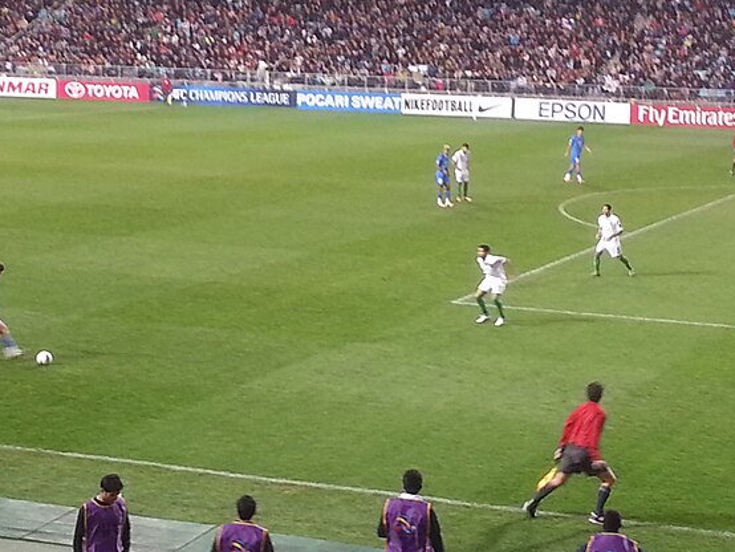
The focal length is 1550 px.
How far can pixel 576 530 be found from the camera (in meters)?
15.6

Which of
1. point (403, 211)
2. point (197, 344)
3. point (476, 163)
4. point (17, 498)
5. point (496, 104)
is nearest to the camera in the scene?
point (17, 498)

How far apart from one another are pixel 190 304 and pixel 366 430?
23.5 feet

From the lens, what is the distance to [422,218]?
3471 centimetres

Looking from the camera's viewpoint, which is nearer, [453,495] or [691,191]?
[453,495]

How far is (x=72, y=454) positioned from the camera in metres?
17.6

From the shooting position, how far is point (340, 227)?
3310 centimetres

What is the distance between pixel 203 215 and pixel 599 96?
31.3 metres

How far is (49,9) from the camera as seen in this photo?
78.2 m

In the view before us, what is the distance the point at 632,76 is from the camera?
65060mm

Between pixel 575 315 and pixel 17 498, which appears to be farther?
pixel 575 315

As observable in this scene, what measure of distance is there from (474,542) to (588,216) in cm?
2134

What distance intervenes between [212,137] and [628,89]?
19246 mm

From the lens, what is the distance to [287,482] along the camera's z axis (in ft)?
54.7

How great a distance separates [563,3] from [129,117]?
23.4m

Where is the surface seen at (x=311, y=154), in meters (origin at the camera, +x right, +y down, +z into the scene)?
(-1.71, -3.69, 46.82)

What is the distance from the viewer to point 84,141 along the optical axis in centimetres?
4948

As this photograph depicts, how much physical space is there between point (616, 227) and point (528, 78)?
3819 cm

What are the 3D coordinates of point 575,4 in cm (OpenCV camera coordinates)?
(970, -1267, 7156)

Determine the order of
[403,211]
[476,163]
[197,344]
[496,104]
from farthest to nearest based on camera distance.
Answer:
[496,104] → [476,163] → [403,211] → [197,344]

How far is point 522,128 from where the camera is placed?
190ft

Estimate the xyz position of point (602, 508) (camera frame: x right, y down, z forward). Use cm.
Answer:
(241, 238, 1584)

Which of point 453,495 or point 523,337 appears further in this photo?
point 523,337
